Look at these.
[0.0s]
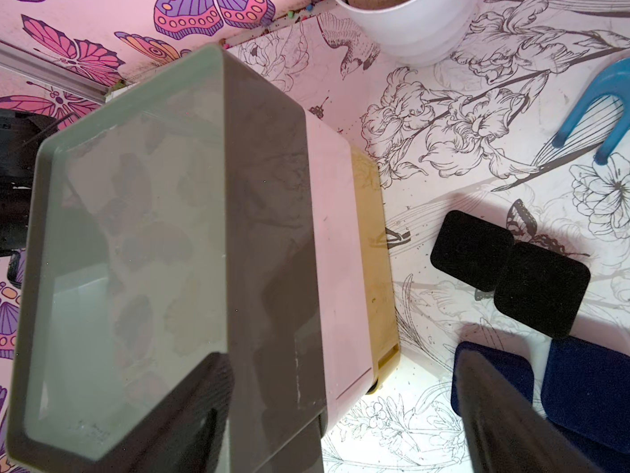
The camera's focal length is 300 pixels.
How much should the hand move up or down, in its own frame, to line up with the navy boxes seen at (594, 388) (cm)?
A correction of 12.0 centimetres down.

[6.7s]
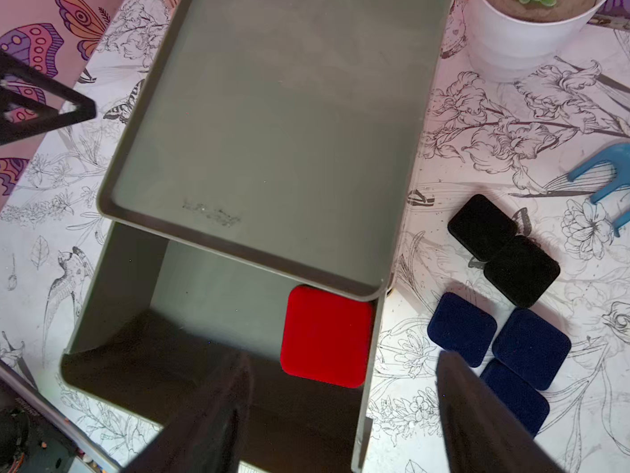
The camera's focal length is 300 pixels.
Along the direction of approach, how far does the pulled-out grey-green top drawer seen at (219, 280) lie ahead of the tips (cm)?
The pulled-out grey-green top drawer seen at (219, 280): 12.8 centimetres.

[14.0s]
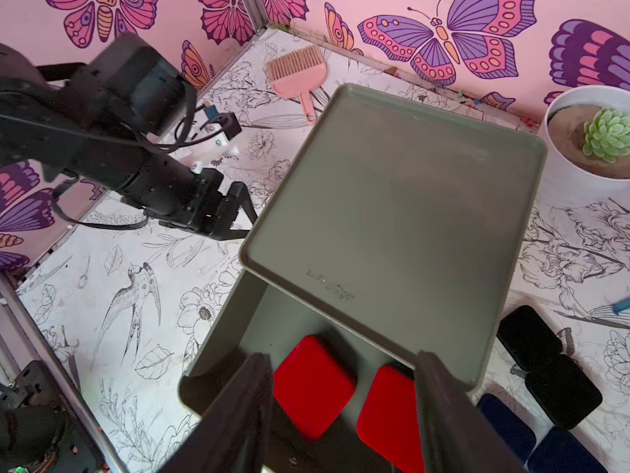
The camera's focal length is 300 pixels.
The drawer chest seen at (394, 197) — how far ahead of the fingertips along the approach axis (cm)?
17.1 centimetres forward.

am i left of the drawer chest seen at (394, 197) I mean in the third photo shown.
Yes

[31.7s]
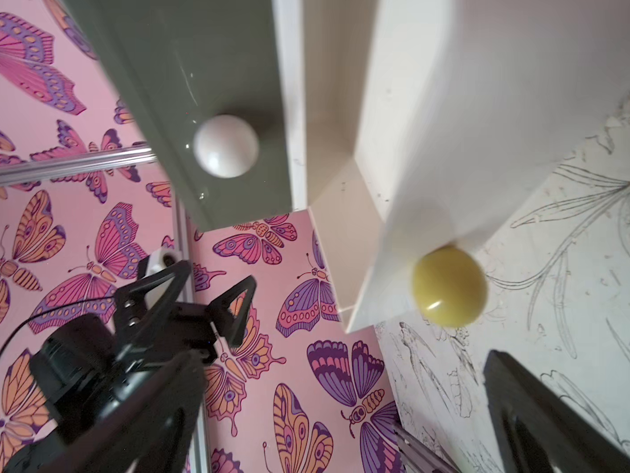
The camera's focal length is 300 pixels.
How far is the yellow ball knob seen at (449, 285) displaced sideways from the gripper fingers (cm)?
Something like 3.7 centimetres right.

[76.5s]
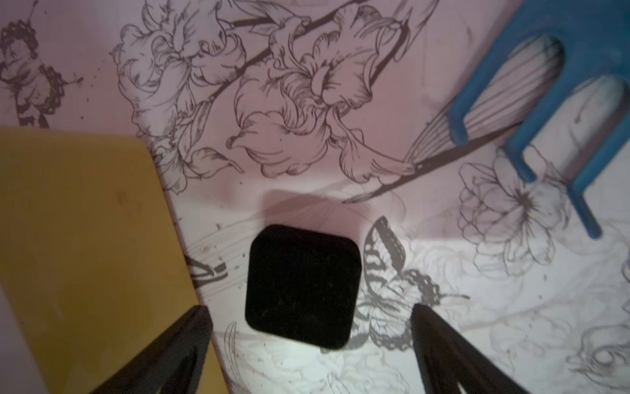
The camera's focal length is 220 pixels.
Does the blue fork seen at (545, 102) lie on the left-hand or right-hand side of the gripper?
Right, no doubt.

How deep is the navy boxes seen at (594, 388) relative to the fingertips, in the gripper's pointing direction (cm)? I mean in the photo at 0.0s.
7.5 centimetres more.

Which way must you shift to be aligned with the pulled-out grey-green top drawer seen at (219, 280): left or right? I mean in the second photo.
Left!

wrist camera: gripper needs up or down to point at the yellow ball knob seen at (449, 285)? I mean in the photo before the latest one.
That's a move up.

